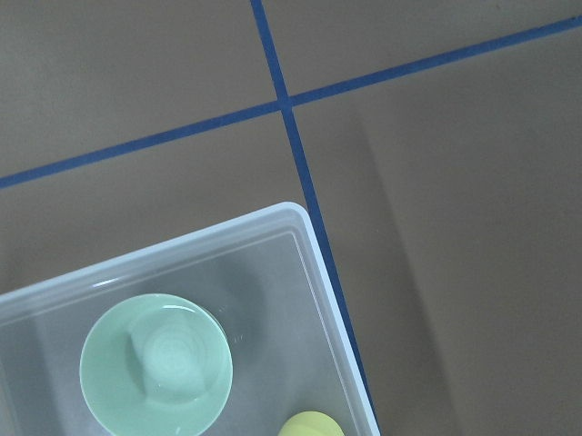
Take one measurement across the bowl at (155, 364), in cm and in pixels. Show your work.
Real size ~ 12.3 cm
Opposite edges: (80, 364), (232, 364)
Apparent size = 232 - 80 = 152 px
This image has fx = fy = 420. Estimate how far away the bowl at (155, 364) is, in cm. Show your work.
Depth = focal length * real size / apparent size = 420 * 12.3 / 152 = 34.0 cm
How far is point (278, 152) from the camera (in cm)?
37.4
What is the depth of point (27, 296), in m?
0.38
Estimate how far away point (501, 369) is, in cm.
35.8
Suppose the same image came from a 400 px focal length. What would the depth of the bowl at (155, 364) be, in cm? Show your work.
Depth = focal length * real size / apparent size = 400 * 12.3 / 152 = 32.4 cm
